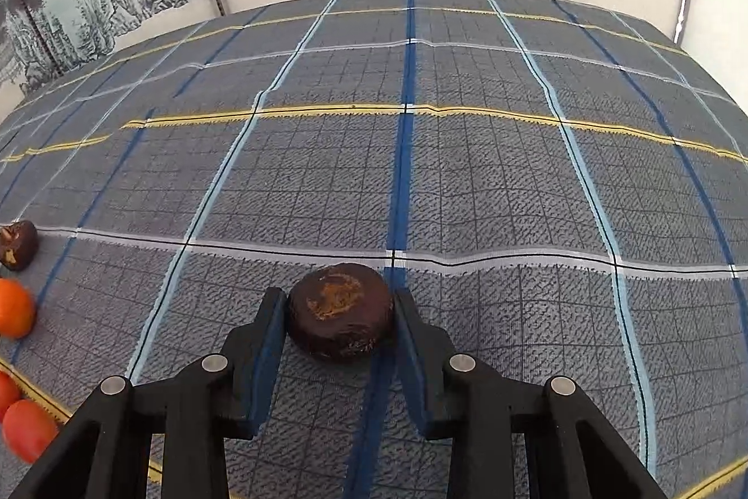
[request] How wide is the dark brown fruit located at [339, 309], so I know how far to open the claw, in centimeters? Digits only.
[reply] 3.4
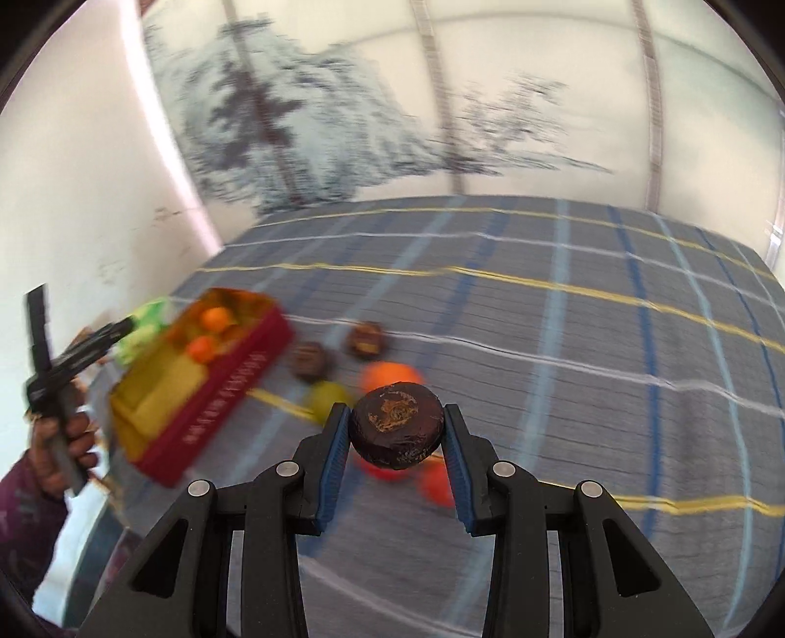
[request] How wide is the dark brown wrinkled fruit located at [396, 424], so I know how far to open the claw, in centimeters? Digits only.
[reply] 3.7
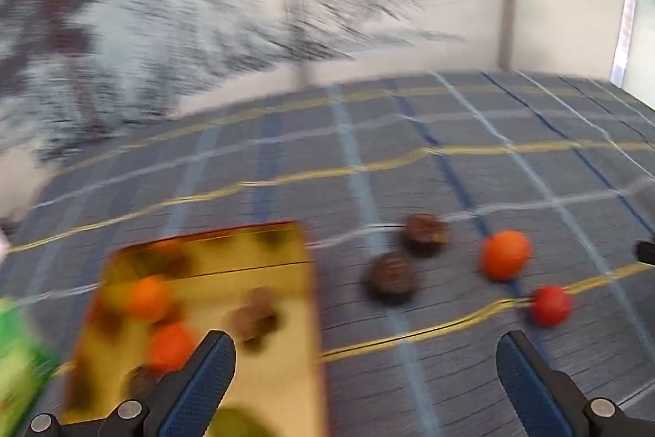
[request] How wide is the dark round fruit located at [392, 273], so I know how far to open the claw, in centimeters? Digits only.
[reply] 3.8
